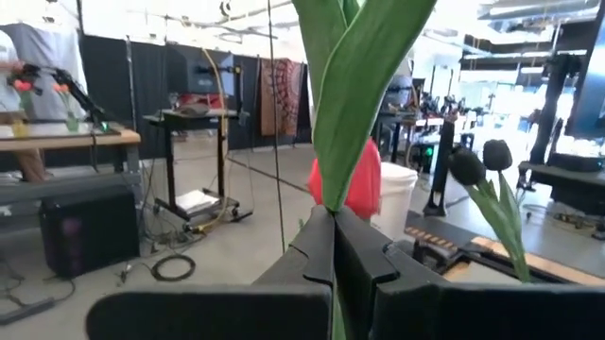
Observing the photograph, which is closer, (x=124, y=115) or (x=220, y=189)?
(x=220, y=189)

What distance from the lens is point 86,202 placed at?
182.0 cm

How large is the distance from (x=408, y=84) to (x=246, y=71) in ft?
8.258

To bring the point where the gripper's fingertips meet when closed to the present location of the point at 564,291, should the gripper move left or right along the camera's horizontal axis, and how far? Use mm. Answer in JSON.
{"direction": "right", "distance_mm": 20}

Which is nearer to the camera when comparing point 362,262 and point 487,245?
point 362,262

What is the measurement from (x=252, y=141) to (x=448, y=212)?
329.4 centimetres

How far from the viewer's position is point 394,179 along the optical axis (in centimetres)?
237.6

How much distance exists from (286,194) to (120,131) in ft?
6.017

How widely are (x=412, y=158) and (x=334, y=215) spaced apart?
5013 mm

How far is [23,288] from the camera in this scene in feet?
5.718

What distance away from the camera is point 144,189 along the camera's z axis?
2.459m

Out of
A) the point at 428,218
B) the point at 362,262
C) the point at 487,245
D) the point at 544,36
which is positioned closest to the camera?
the point at 362,262

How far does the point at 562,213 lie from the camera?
10.724ft

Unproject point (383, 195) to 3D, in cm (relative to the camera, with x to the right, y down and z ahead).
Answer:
(62.3, 18.3, 243.9)

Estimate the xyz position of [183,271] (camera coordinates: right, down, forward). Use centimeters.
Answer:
(-79.2, 64.4, 198.9)

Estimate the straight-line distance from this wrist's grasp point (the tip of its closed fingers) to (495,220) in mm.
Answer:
317

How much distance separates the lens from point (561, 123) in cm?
109.1

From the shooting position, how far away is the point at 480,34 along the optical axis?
188.43 inches

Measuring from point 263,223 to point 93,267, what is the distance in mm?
1297

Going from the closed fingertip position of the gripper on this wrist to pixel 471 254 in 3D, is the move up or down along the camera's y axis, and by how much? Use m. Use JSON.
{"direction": "down", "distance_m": 0.167}

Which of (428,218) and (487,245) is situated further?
(428,218)

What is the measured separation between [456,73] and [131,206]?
4.982 metres

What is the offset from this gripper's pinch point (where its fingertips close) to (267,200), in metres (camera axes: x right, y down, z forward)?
(-0.419, 0.278, 3.184)

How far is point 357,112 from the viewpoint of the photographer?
0.299ft

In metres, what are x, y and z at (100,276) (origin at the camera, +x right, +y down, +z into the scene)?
(-1.274, 0.644, 1.885)

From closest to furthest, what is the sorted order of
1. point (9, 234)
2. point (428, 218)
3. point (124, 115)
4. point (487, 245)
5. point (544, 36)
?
point (487, 245) < point (9, 234) < point (428, 218) < point (124, 115) < point (544, 36)

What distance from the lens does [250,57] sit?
4.913 meters
